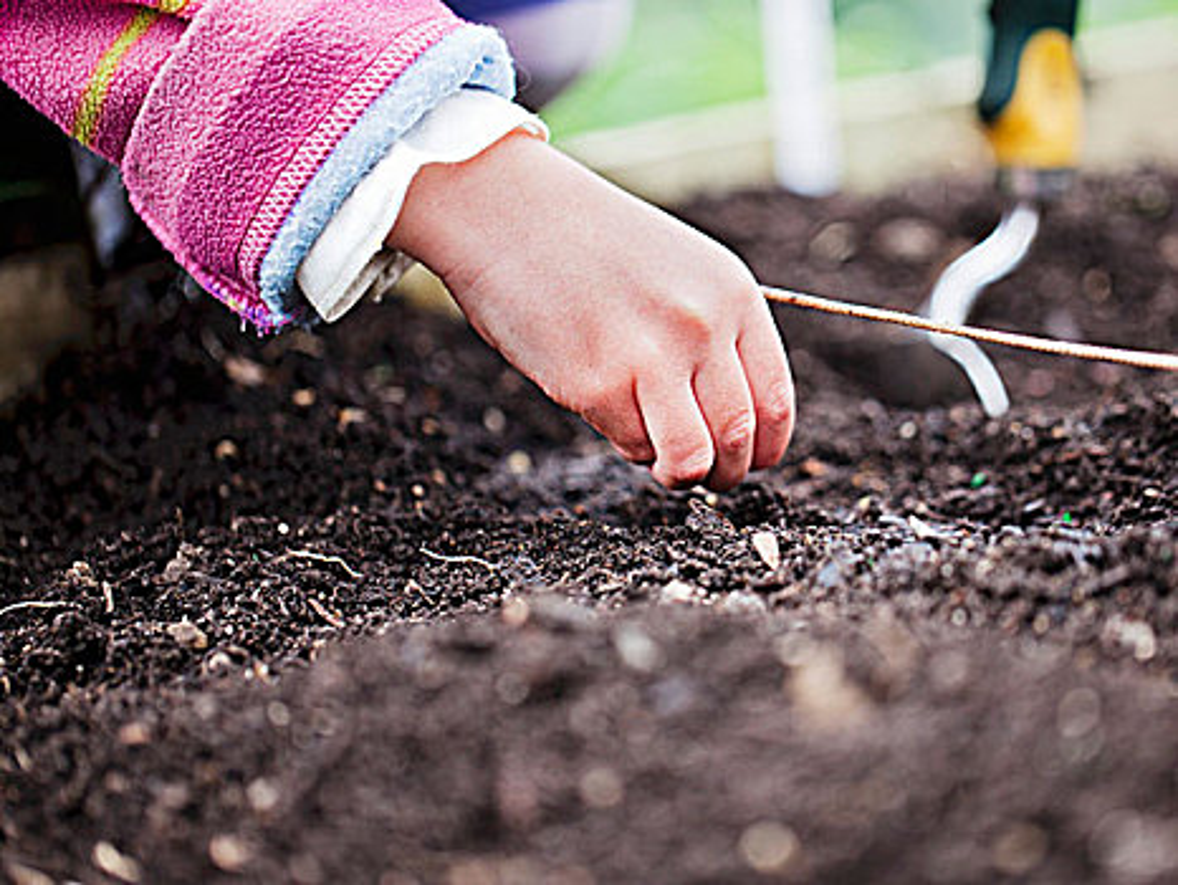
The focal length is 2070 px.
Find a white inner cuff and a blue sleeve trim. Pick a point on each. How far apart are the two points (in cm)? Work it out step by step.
White inner cuff: pixel (385, 198), depth ≈ 47.2 cm
Blue sleeve trim: pixel (375, 142), depth ≈ 46.9 cm
Gap in the image plane ≈ 1.2 cm
Depth gap = 47.2 − 46.9 = 0.3 cm
Distance = √(gap in the image plane² + depth gap²) = √(1.2² + 0.3²) = 1.2 cm
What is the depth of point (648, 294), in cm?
47.3
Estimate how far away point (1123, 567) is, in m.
0.440
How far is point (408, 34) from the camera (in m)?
0.475
